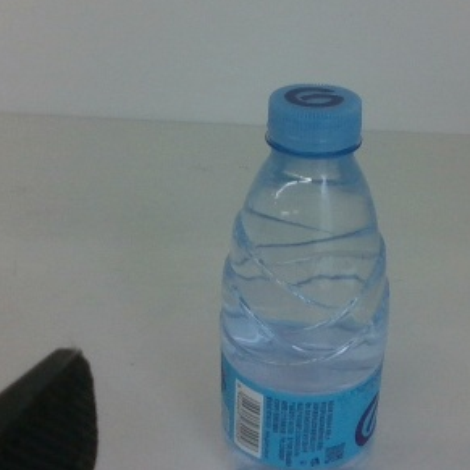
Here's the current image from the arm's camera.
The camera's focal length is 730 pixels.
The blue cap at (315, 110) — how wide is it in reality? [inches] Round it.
Approx. 1in.
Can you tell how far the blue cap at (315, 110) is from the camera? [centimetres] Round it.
Approx. 23cm.
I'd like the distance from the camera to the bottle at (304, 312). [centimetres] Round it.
Approx. 25cm.
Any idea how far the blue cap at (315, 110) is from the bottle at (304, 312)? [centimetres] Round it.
Approx. 7cm.
